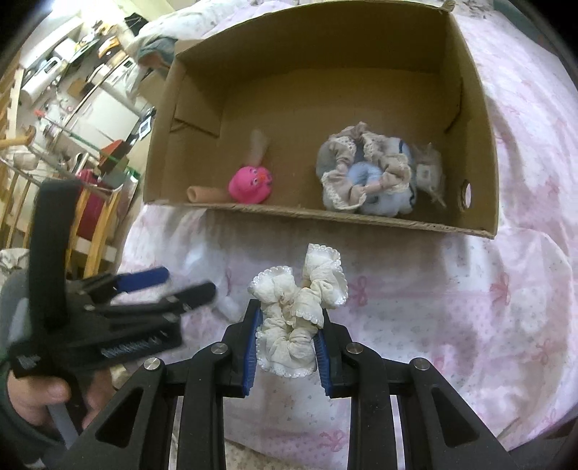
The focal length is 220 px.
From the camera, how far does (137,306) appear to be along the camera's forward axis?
4.65 inches

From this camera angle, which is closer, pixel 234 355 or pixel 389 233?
pixel 234 355

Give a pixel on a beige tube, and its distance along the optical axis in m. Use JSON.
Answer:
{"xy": [206, 194], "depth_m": 0.231}

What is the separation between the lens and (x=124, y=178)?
1.307m

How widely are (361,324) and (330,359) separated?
97 millimetres

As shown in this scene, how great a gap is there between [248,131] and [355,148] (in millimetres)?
153

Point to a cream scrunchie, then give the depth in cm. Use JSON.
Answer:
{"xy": [298, 313], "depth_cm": 10.1}

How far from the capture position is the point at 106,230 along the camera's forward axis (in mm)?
1087

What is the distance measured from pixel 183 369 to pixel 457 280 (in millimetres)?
177

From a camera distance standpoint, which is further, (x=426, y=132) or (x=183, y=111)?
(x=183, y=111)

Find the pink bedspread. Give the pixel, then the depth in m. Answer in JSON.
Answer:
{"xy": [452, 307], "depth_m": 0.126}

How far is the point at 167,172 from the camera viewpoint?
0.201 m

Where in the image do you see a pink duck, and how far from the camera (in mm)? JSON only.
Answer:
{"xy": [251, 184], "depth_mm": 206}

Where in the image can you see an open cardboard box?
(481, 119)

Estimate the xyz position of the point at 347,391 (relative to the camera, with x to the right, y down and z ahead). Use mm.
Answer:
(21, 49, 64)

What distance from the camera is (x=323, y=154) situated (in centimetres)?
18.3

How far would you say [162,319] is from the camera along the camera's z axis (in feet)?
0.372

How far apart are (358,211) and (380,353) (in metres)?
0.111

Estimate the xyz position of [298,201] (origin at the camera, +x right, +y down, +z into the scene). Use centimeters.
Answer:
(1.1, -4.8, 21.6)

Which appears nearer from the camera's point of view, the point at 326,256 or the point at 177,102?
the point at 326,256

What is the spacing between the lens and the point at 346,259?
17.6 centimetres

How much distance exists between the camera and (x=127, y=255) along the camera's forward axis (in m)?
0.292
